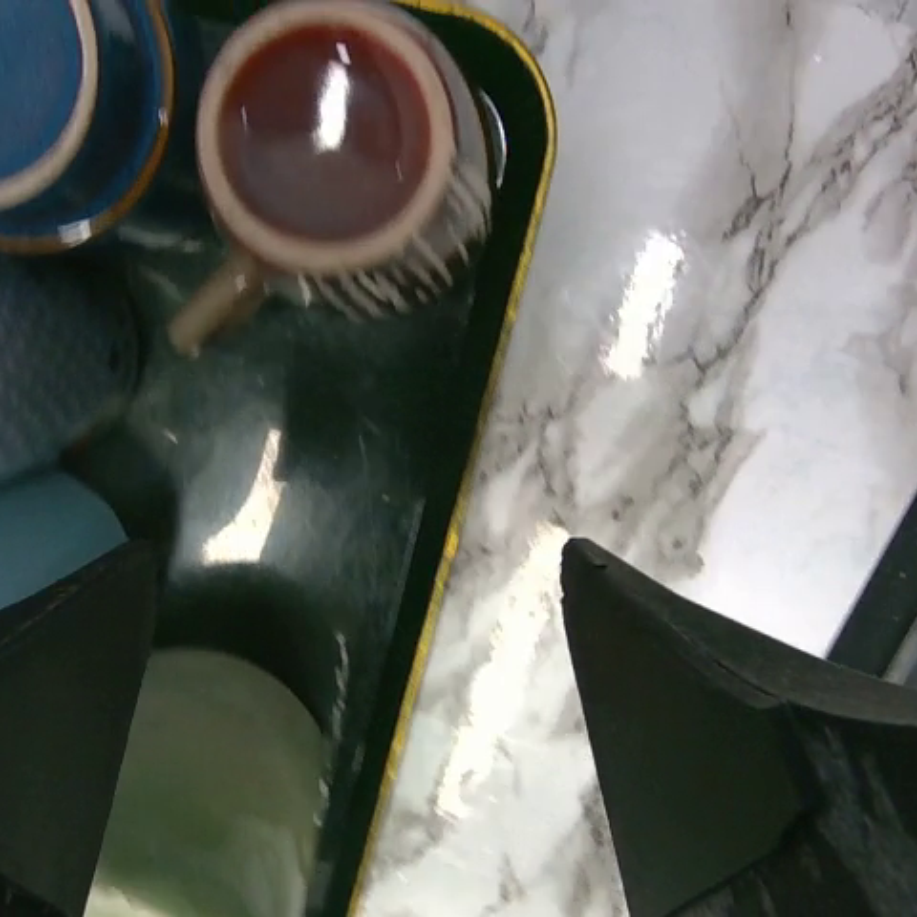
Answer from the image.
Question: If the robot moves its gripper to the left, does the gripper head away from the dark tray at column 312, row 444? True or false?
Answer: False

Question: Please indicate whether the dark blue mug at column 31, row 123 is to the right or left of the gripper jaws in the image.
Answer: Left

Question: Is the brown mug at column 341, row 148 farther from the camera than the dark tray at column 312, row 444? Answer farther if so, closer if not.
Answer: Closer

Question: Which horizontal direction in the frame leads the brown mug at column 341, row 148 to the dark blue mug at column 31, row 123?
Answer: Left

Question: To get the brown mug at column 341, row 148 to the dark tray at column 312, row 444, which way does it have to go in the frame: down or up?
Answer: Down

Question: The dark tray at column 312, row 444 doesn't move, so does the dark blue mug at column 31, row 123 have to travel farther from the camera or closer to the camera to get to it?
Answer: Farther

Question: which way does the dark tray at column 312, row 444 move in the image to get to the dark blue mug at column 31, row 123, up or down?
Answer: Up

